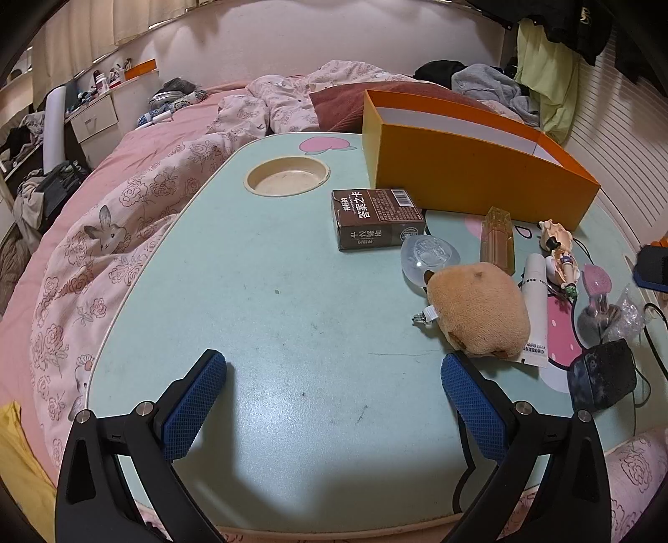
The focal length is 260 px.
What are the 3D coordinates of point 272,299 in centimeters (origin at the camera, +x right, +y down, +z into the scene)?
(-3.3, 1.0, 13.8)

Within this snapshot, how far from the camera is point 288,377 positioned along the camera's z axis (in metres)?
0.111

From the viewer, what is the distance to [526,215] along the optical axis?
180 millimetres

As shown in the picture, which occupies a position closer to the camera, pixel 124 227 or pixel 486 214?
pixel 486 214

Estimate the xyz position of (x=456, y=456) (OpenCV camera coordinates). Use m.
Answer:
(0.056, 0.079, 0.085)

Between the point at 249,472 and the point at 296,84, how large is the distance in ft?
3.350

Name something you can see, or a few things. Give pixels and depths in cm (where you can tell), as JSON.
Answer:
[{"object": "amber case", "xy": [497, 240], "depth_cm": 14.6}, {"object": "mint lap table", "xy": [292, 313], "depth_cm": 13.2}, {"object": "open orange box", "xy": [472, 167], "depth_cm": 15.1}, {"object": "white tube", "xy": [537, 309], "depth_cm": 11.2}, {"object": "clear plastic shell", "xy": [428, 255]}, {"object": "brown card box", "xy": [376, 217], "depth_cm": 14.9}]

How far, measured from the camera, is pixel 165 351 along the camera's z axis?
0.116 metres

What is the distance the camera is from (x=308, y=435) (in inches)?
3.75

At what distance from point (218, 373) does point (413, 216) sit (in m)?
0.139

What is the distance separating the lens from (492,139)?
232 mm

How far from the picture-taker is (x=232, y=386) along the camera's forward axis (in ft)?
0.352

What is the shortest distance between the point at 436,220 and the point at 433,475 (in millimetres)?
166

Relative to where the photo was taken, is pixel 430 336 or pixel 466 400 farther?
pixel 430 336

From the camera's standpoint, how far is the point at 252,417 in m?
0.099

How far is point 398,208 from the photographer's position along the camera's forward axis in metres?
0.155

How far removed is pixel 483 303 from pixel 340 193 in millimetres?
111
